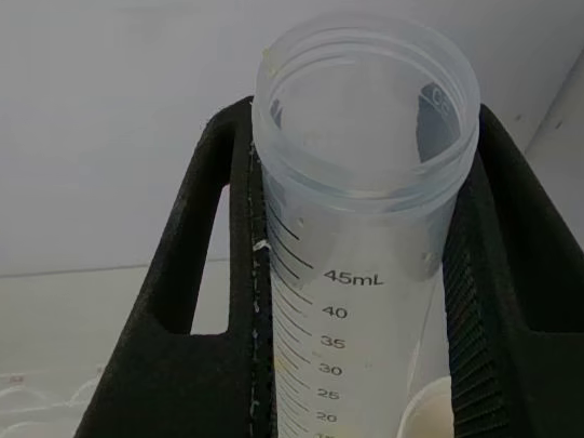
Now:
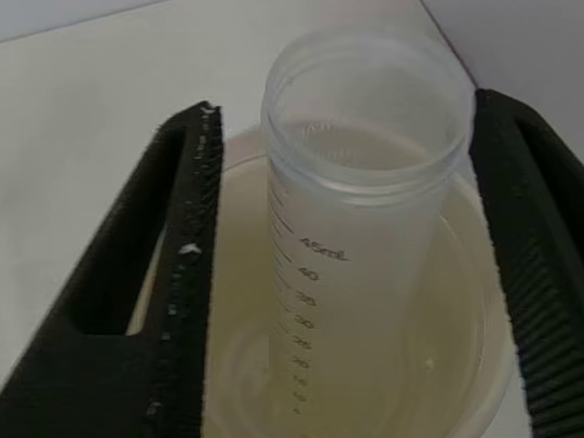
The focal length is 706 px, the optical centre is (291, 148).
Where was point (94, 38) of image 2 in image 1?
hidden
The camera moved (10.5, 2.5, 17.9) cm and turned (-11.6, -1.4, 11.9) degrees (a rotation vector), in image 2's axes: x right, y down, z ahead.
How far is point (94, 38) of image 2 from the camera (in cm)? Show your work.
Same point in image 1: hidden, so can't triangulate
Depth by eye ≈ 29.0 cm
